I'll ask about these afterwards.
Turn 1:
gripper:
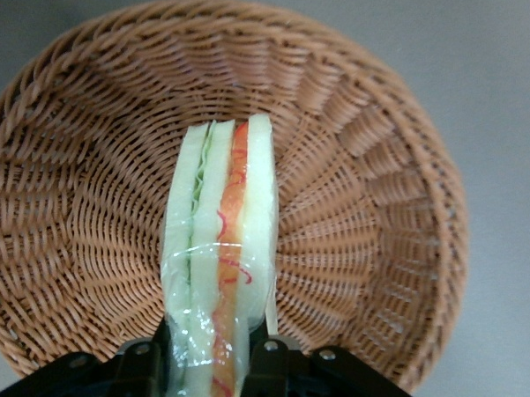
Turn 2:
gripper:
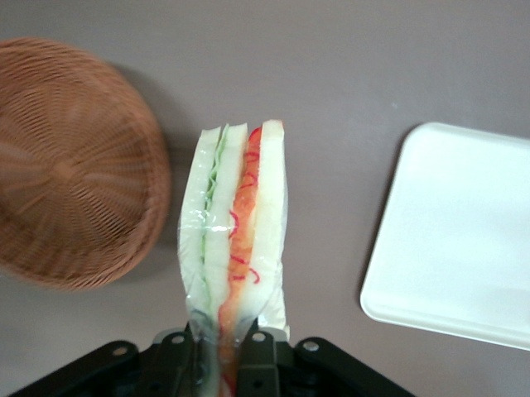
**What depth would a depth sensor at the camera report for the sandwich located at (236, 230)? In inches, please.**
5.1

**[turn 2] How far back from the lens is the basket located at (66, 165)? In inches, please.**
16.0

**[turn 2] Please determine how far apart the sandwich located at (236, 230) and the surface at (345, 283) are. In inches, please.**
13.5

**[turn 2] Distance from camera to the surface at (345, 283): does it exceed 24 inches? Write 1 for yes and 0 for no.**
0

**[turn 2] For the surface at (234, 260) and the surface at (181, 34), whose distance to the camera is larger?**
surface at (181, 34)

